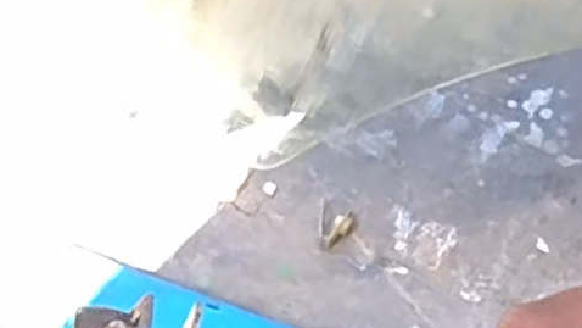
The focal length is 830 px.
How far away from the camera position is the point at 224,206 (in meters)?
0.747

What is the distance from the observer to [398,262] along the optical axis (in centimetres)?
72.3

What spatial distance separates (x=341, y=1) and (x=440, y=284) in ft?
1.023

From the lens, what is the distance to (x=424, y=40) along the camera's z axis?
1.636 feet

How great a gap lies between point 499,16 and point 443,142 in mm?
311

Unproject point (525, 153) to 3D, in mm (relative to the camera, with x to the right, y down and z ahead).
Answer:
(215, -9, 780)

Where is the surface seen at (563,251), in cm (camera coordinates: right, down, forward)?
(23.6, 7.7, 72.7)

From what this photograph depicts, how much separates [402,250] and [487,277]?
7.6cm

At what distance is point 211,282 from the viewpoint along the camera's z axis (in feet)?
2.323

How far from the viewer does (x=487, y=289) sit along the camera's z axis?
70.7cm

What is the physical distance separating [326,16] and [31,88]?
420 mm

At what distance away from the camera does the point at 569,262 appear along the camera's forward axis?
2.373ft

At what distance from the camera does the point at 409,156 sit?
0.776 m

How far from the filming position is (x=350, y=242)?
72.9 cm

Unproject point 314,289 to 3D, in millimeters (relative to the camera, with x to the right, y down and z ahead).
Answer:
(20, 108, 708)

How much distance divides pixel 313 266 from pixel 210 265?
9.0cm

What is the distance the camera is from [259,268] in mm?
717

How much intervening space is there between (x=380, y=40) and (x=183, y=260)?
305mm
